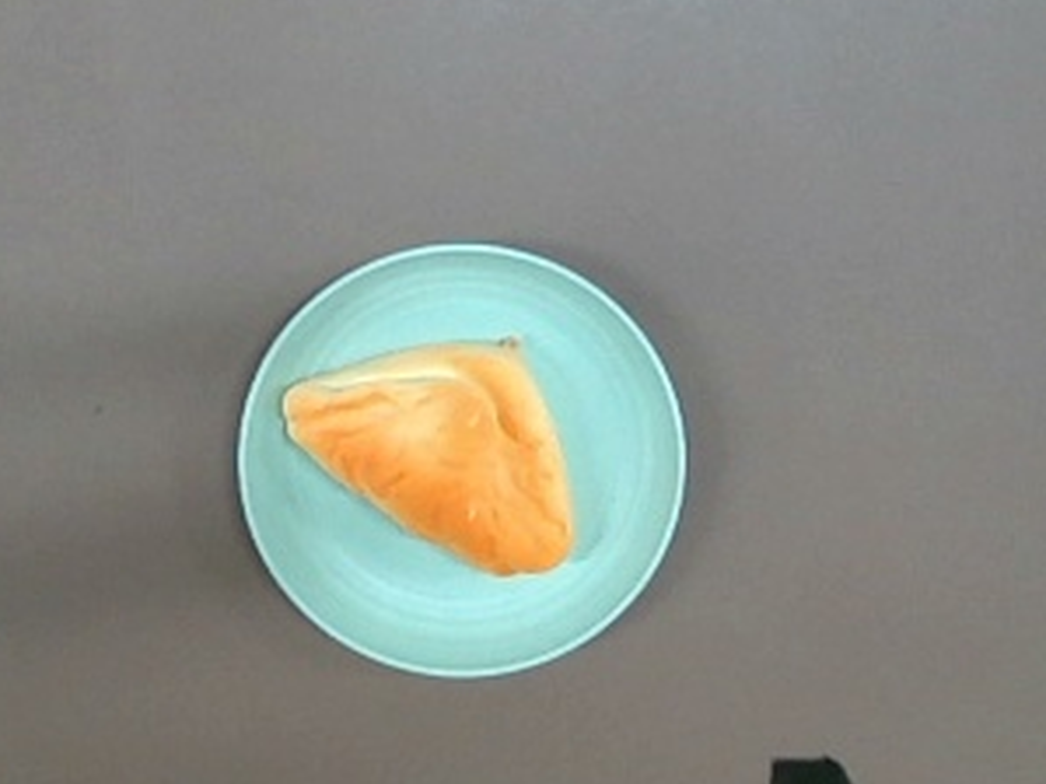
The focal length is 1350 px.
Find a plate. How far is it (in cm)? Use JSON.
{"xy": [390, 593], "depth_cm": 62.1}
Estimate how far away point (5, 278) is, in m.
0.61
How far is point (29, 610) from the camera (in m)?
0.64
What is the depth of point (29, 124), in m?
0.60
